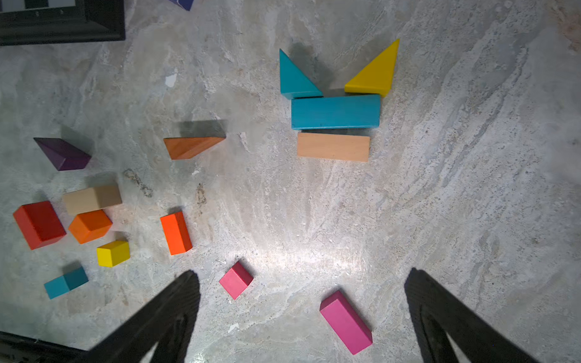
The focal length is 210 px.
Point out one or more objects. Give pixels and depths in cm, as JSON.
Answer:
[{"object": "yellow wedge", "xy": [373, 73], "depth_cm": 19.7}, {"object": "beige cuboid", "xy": [332, 147], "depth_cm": 21.9}, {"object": "orange cuboid", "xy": [175, 233], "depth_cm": 28.2}, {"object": "brown-orange wedge", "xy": [191, 147], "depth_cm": 24.5}, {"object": "pink cuboid", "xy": [345, 322], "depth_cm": 23.7}, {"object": "teal cuboid", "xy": [335, 112], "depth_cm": 21.3}]

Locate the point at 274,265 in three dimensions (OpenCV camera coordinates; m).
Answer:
(-0.019, 0.095, 0.262)

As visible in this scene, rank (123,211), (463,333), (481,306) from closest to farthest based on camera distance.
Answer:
(463,333), (481,306), (123,211)

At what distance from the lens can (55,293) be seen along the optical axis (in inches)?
12.93

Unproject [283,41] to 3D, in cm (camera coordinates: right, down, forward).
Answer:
(-0.8, -14.5, 23.3)

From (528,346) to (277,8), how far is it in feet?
1.379

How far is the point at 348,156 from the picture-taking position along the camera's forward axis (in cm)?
21.7

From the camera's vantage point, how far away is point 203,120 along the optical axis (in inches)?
10.48

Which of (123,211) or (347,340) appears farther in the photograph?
(123,211)

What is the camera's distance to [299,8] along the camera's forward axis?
226 millimetres

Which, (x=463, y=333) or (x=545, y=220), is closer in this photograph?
(x=463, y=333)

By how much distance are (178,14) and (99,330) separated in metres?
0.436

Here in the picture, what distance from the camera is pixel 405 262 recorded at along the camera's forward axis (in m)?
0.226

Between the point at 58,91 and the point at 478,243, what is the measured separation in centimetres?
56.0

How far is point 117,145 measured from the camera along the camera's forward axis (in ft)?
0.988

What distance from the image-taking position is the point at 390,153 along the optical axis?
0.718 feet

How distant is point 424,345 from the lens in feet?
0.273

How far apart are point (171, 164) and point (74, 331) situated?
1.016ft
